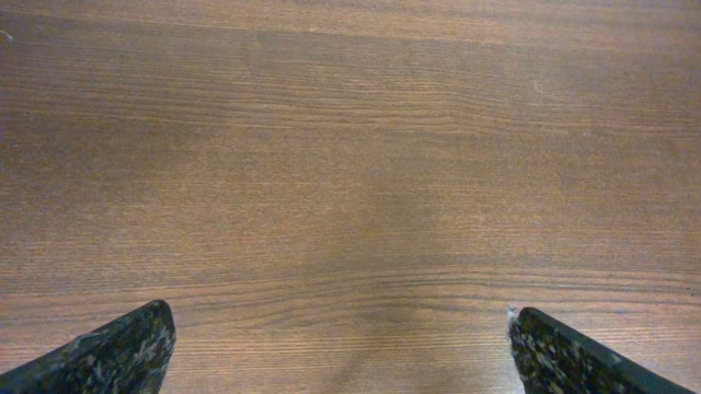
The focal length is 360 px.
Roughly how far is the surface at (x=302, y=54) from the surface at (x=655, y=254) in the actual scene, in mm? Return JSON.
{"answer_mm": 385}

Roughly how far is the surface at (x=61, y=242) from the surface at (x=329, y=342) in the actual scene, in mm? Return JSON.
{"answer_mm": 221}

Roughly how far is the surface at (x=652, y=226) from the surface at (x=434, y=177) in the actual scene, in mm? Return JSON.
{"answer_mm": 218}

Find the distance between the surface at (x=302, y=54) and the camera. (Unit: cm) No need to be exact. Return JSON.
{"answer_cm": 35}

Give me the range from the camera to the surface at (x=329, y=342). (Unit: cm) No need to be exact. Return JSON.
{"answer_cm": 28}

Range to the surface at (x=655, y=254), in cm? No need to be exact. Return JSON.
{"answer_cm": 33}

